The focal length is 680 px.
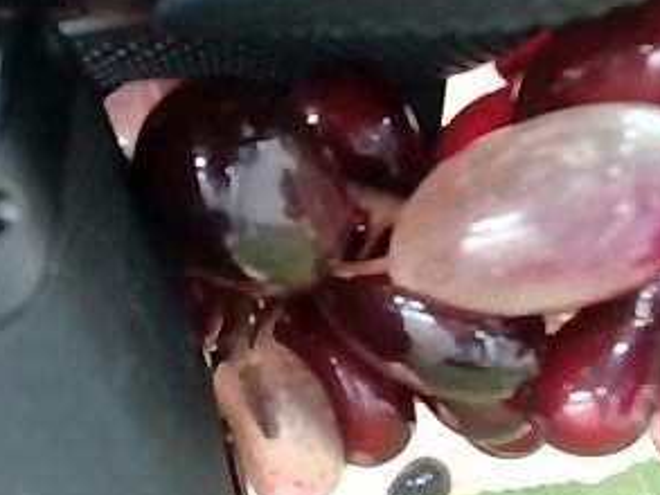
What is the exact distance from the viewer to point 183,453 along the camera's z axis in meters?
0.069

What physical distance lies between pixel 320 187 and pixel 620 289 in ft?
0.106

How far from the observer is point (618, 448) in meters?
0.087

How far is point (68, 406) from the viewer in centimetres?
5.6

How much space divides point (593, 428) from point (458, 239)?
29mm

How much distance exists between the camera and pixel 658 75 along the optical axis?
77 millimetres

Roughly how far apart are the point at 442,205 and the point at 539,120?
0.043 feet

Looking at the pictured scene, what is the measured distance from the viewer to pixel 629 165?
0.230 feet

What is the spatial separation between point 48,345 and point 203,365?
0.98 inches

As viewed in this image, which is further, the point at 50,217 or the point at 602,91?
the point at 602,91

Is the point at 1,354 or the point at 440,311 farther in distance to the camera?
the point at 440,311

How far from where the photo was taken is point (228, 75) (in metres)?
0.072

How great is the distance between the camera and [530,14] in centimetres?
6.4

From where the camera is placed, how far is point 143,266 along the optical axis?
62 millimetres

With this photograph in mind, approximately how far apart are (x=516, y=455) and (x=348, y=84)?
0.189 ft

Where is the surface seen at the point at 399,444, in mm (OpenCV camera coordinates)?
(9, 26, 92)

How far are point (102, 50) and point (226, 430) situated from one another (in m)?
0.048

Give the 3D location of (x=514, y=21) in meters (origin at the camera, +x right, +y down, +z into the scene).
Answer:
(0.016, -0.020, 0.065)

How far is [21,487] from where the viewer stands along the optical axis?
0.058 metres

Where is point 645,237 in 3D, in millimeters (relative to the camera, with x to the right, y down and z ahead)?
(29, -1, 71)

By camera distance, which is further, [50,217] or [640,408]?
[640,408]
